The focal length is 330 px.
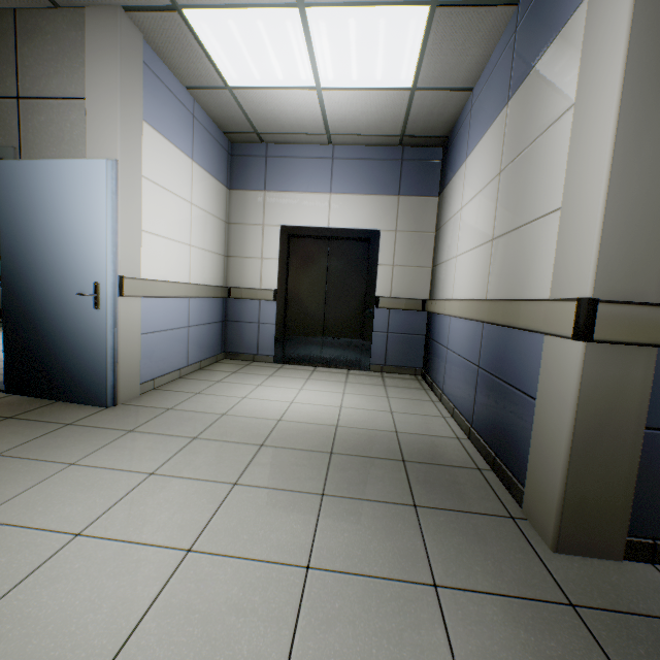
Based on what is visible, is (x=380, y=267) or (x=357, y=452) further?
(x=380, y=267)

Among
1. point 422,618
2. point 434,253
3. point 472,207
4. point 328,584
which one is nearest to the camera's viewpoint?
point 422,618

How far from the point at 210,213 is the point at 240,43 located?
200 centimetres

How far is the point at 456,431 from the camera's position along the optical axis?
2.86m

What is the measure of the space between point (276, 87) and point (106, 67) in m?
1.60

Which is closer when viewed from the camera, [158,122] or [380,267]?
[158,122]

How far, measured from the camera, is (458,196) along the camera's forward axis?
3.65 meters

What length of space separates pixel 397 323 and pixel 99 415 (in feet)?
12.3

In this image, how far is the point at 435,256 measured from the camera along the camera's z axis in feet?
15.1

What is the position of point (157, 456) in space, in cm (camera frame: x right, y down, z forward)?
(-111, 81, 212)

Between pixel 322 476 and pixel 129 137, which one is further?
pixel 129 137

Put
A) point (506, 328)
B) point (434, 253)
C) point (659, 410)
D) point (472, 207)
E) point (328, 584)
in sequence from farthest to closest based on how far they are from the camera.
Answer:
point (434, 253) → point (472, 207) → point (506, 328) → point (659, 410) → point (328, 584)

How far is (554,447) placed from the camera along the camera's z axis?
60.6 inches

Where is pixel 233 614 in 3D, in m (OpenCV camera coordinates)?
(-0.33, 0.96, 1.12)

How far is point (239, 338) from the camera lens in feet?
17.1

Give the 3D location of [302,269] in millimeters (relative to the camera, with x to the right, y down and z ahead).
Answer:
(-425, -938, 5129)

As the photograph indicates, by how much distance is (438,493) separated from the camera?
75.1 inches

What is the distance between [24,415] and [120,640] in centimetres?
242

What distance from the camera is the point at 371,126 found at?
13.8 ft

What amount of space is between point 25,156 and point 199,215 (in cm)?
165

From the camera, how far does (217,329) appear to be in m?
4.95

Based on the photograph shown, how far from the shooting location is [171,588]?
47.1 inches

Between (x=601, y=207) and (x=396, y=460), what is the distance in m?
1.80
